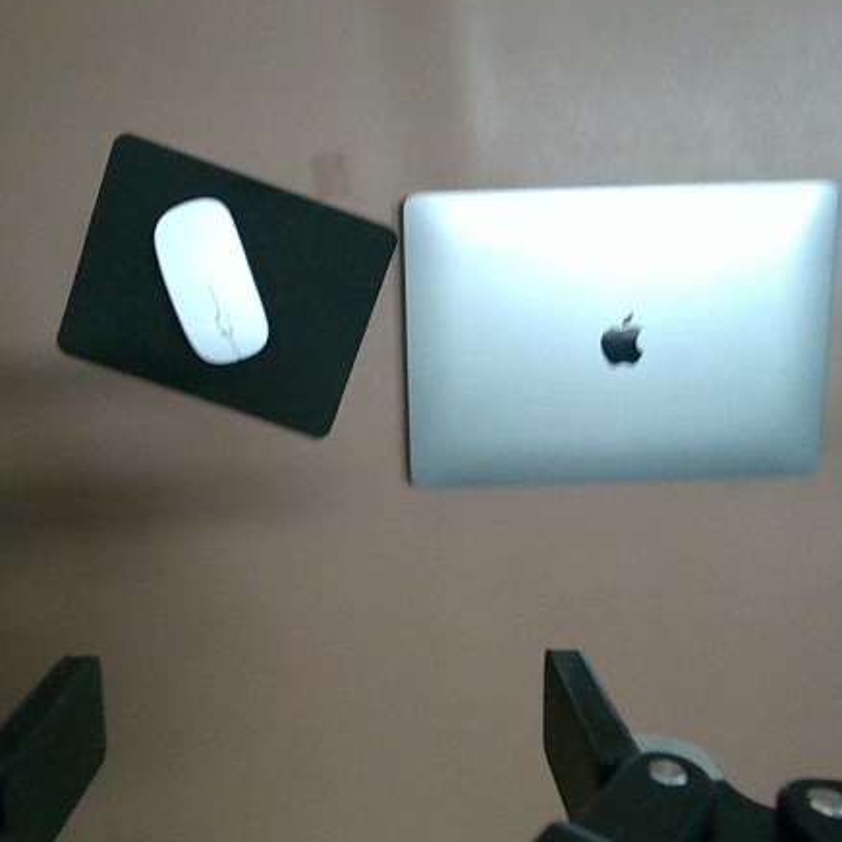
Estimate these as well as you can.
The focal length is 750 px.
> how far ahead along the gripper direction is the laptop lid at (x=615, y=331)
around 374 millimeters
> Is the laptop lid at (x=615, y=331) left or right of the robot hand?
right
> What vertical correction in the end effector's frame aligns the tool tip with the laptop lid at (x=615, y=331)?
up 69 millimeters
